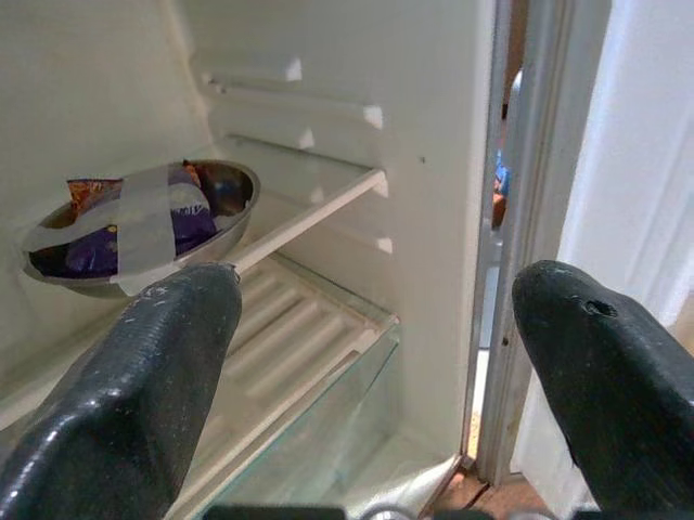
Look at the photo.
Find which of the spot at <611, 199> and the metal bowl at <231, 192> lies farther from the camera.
It's the metal bowl at <231, 192>.
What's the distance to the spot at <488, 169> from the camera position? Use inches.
13.1 inches or so.
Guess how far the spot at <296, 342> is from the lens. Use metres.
Maybe 0.458 metres.
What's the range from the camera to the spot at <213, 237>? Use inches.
Estimated at 11.3 inches.
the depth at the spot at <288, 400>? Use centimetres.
I'd say 40.6 centimetres.
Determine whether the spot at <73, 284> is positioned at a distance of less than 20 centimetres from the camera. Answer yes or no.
No
